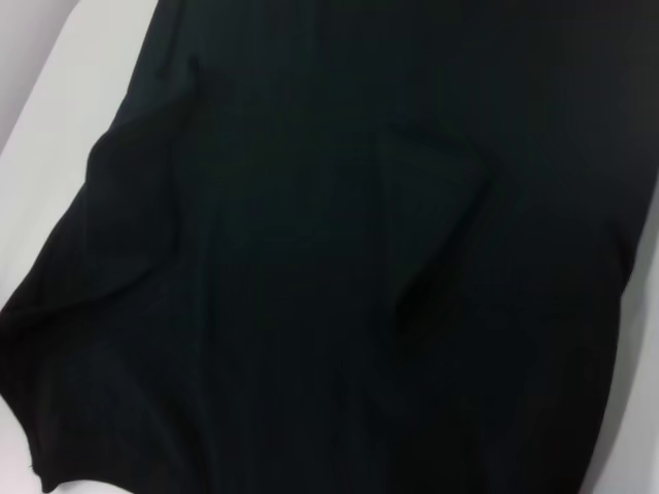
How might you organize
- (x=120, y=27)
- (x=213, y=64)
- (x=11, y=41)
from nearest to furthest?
(x=213, y=64)
(x=120, y=27)
(x=11, y=41)

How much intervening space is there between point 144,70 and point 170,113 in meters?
0.094

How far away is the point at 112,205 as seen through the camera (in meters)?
0.479

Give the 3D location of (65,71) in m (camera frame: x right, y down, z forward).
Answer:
(-0.295, -0.194, 0.687)

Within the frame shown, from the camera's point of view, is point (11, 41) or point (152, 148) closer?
point (152, 148)

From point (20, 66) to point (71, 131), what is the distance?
0.262 meters

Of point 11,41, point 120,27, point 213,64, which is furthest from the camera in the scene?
point 11,41

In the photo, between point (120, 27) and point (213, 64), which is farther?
point (120, 27)

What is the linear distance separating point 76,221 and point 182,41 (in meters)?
0.172

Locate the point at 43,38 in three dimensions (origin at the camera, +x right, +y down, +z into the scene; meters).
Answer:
(-0.373, -0.269, 0.804)

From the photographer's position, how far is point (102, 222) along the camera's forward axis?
0.483 meters

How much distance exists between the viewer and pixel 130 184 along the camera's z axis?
1.562 ft

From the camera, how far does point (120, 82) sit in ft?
1.864

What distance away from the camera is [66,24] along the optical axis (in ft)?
2.472

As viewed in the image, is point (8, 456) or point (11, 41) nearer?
point (8, 456)

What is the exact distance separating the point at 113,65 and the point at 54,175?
0.118m

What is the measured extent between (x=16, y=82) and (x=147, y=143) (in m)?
0.424

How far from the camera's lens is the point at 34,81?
805 millimetres

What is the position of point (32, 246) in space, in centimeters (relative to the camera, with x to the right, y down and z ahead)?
(-27.0, -0.2, 56.1)

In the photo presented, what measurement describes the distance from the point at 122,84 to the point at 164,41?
2.37 inches

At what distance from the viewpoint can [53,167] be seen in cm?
60.0

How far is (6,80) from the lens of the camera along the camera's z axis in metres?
0.784

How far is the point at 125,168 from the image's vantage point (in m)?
0.486
